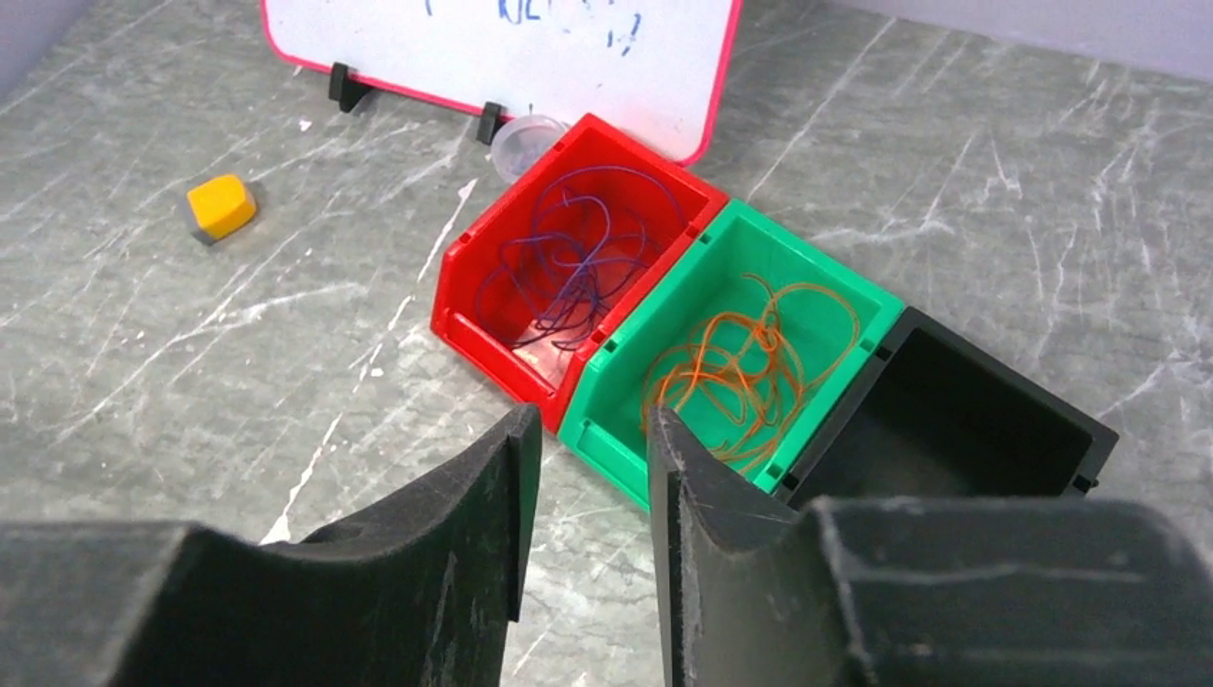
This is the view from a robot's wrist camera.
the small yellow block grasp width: 0.051m
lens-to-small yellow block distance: 0.500m
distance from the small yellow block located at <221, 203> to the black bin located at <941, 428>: 0.565m
